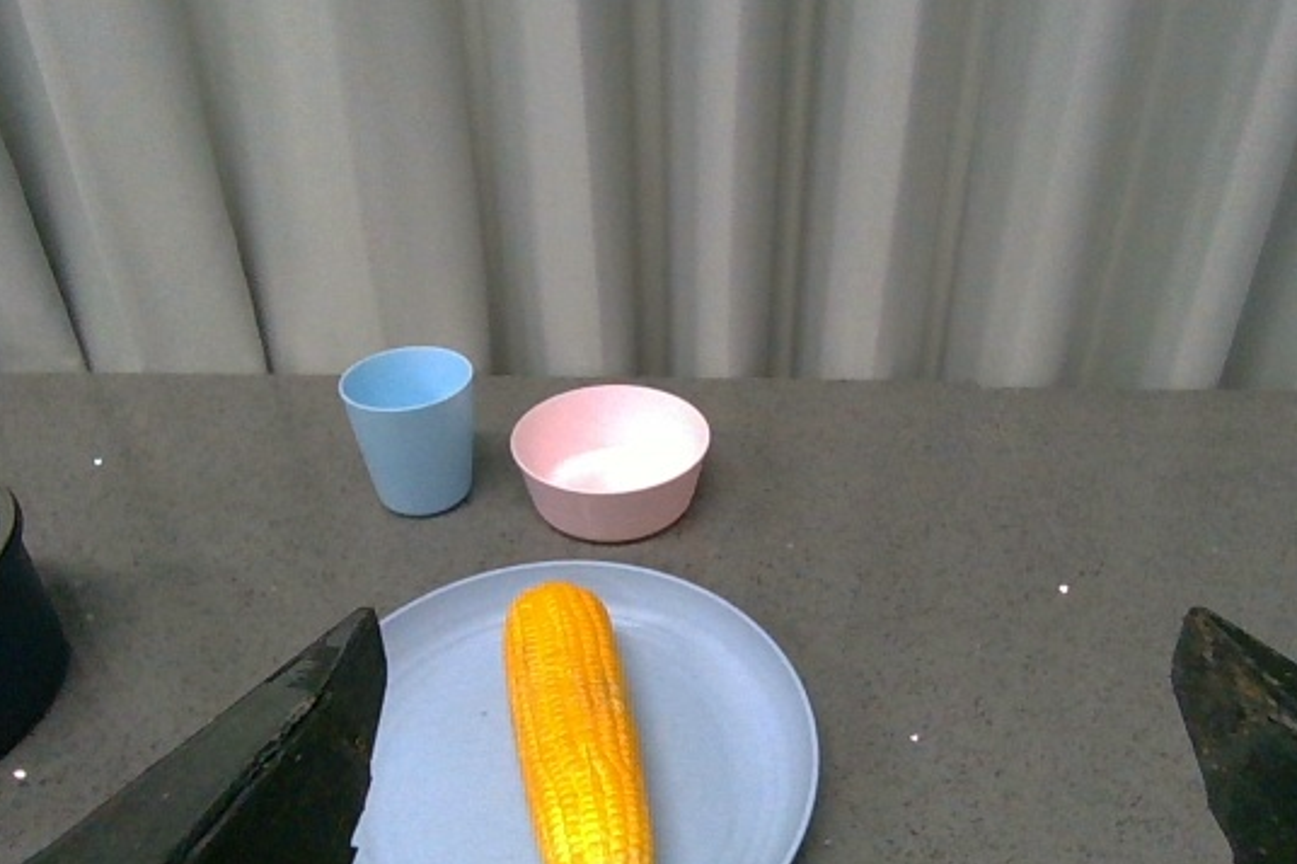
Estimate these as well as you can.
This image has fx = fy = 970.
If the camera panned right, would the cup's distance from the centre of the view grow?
Yes.

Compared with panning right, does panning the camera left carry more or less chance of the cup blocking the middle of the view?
More.

